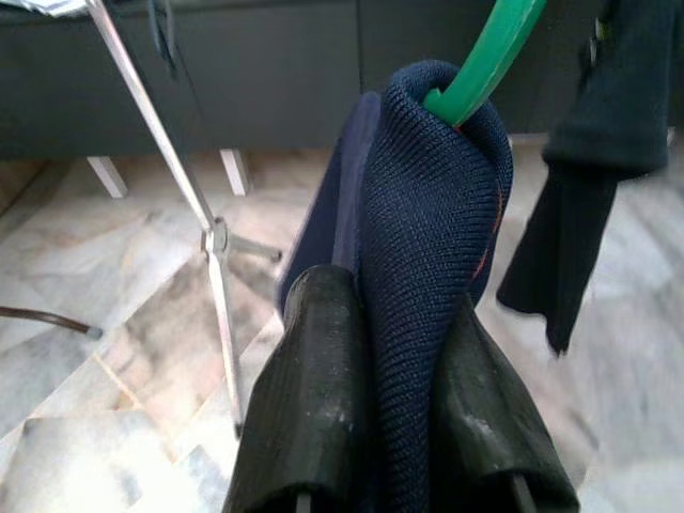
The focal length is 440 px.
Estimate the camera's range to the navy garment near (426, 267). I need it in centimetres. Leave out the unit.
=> 6.3
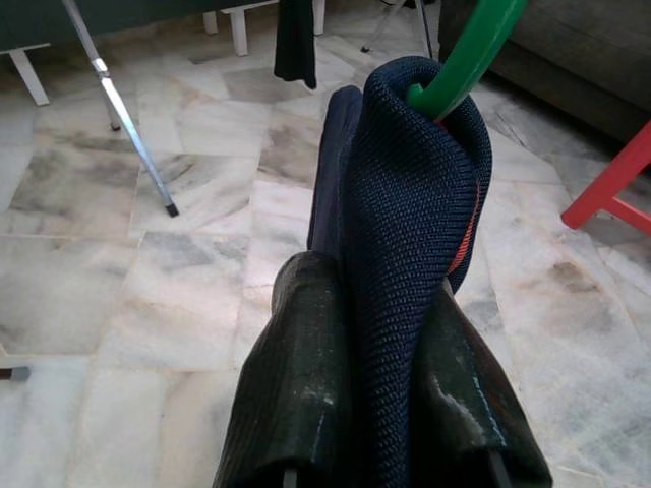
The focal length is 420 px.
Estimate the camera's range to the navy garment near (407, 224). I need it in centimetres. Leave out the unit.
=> 6.3
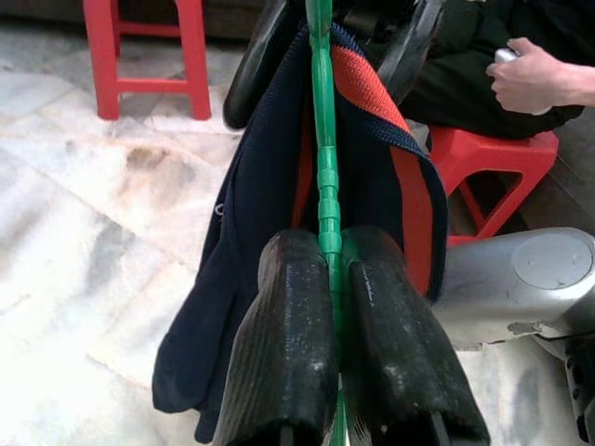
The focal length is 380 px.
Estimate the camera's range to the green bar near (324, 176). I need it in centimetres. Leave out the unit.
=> 10.1
